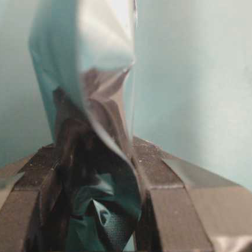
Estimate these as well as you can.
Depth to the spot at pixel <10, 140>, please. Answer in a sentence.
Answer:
The camera depth at the spot at pixel <10, 140> is 15.2 centimetres.
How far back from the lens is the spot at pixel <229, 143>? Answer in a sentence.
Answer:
Looking through the camera, the spot at pixel <229, 143> is about 16.7 centimetres away.
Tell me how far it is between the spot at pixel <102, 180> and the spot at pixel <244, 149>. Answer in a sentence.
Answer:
The actual distance between the spot at pixel <102, 180> and the spot at pixel <244, 149> is close to 8.1 centimetres.
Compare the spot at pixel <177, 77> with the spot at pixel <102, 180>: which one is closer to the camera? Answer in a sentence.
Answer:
For the spot at pixel <177, 77> versus the spot at pixel <102, 180>, closer to the camera is the spot at pixel <102, 180>.
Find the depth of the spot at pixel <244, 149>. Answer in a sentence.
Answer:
The estimated depth of the spot at pixel <244, 149> from the camera is 16.6 centimetres.
